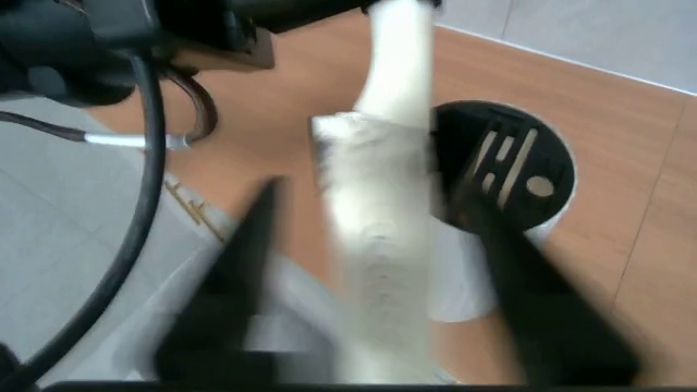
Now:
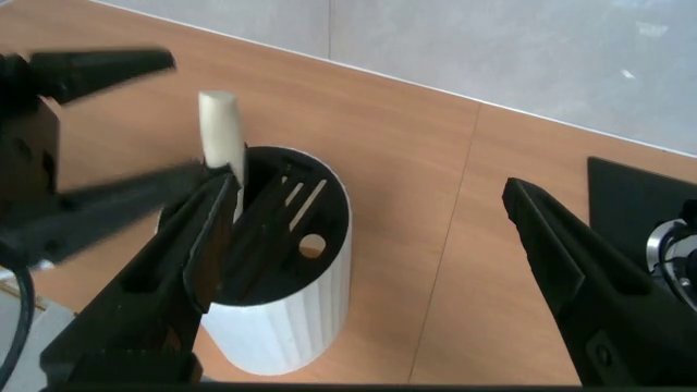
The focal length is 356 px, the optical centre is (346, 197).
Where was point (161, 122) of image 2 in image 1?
[334, 92]
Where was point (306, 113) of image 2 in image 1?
[473, 94]
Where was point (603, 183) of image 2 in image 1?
out of view
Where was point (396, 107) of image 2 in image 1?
[576, 93]
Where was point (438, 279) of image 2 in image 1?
[625, 280]
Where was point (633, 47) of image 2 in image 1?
out of view
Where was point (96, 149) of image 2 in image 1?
[280, 112]
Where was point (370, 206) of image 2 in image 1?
hidden
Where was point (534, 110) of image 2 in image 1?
out of view
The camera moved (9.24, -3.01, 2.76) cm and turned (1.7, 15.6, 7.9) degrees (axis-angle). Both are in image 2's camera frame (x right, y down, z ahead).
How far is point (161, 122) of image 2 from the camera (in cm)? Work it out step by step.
Match in image 1: (334, 92)
Lens distortion: small
With the camera's turn undone = (334, 92) rotated by (-1.7, -15.6, -7.9) degrees = (220, 108)
Shift in x = 220 − 161 = 59 px
Pixels from centre = 220 − 346 = -126 px
Depth = (focal length × move right − pixels from centre × move ahead) ÷ shift = (356 × 9.24 − (-126) × 2.76) ÷ 59 = (3289.44 − (-347.76)) ÷ 59 = 3637.2 ÷ 59 = 61.6 cm
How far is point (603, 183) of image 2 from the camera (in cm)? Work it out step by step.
Match in image 1: out of view, so can't triangulate
Depth ≈ 52.7 cm
